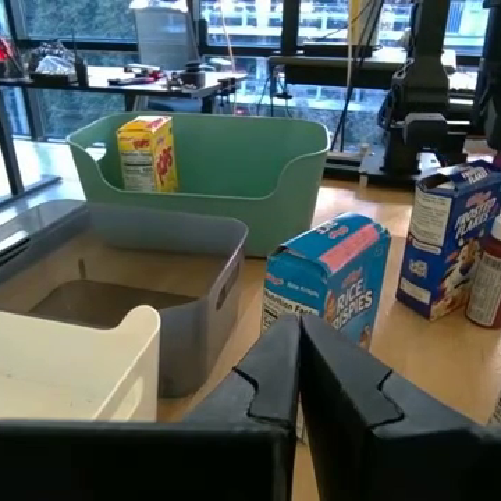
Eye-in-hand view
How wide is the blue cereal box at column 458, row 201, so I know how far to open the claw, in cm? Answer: ~6.3 cm
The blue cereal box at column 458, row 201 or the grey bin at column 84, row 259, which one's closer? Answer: The blue cereal box
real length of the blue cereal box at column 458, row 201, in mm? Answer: ~133 mm
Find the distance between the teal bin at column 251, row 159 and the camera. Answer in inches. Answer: ~23.3 in
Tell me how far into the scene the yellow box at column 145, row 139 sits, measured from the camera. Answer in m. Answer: ~0.482 m
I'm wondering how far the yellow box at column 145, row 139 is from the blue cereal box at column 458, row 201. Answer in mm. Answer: ~316 mm
